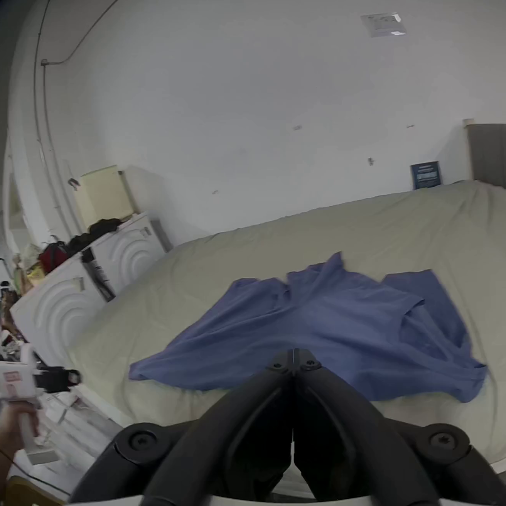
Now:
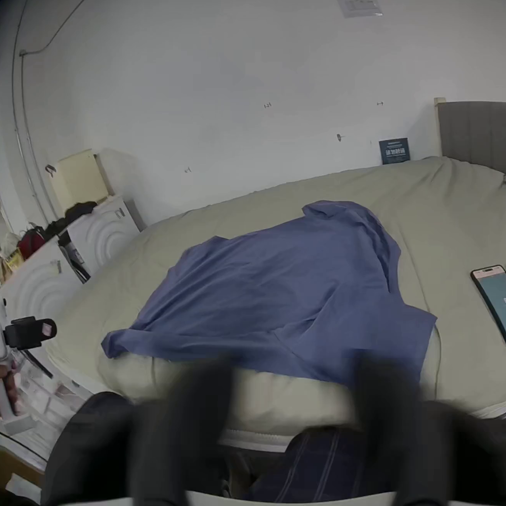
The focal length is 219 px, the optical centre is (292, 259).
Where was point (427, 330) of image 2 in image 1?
[483, 378]
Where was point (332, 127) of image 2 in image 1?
[364, 151]
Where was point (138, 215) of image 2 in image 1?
[164, 235]
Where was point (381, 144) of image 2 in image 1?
[412, 168]
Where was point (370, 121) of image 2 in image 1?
[402, 145]
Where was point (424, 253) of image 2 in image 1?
[474, 293]
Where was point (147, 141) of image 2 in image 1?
[174, 161]
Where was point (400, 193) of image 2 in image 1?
[441, 224]
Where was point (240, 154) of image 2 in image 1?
[271, 178]
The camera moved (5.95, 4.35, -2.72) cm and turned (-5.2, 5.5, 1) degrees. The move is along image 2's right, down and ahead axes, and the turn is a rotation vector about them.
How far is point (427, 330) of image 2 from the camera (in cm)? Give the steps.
Same point in image 1: (483, 378)
Lens distortion: too large to triangulate
Depth by eye ≈ 26.9 cm
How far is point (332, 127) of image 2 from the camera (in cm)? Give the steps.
Same point in image 1: (364, 151)
Lens distortion: too large to triangulate
Depth by eye ≈ 107.1 cm
